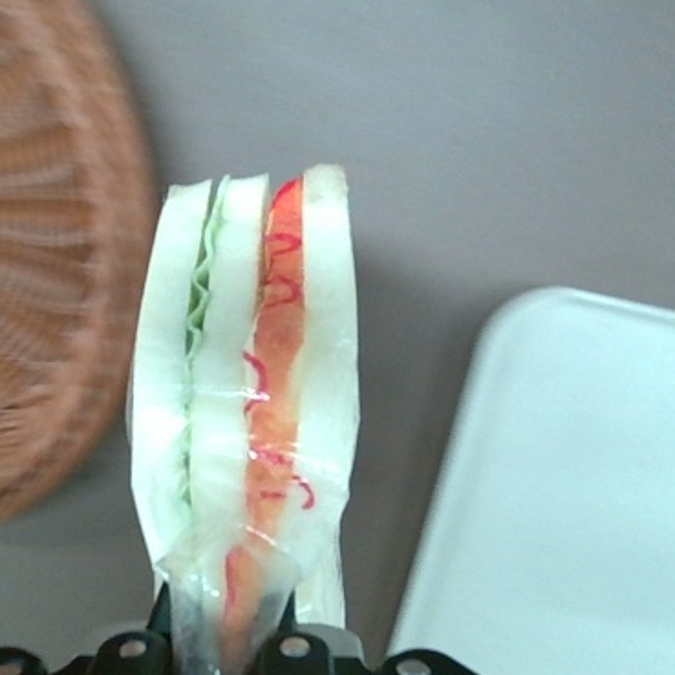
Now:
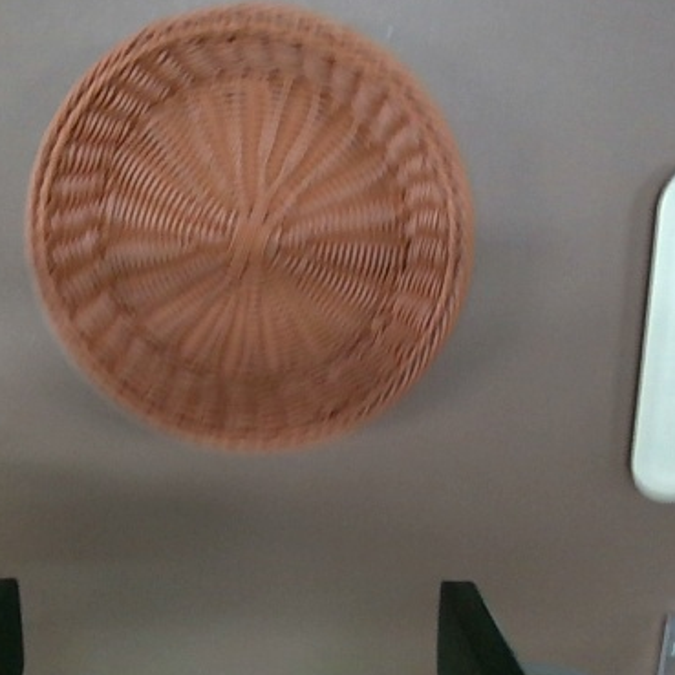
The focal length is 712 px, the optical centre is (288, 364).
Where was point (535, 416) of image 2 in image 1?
hidden
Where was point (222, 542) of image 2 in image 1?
out of view
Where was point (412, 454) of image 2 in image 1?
[68, 597]
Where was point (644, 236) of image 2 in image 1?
[459, 380]
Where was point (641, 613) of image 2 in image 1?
out of view
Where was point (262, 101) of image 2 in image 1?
out of view
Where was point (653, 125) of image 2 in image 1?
[504, 215]
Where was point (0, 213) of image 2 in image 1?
out of view
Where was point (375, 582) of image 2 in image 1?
out of view
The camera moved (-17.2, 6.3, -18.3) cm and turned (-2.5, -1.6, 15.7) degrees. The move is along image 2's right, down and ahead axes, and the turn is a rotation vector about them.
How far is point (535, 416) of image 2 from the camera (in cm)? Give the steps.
Match in image 1: hidden, so can't triangulate
Estimated depth ≈ 55.9 cm
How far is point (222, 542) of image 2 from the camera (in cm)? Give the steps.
Match in image 1: out of view, so can't triangulate
Estimated depth ≈ 60.7 cm
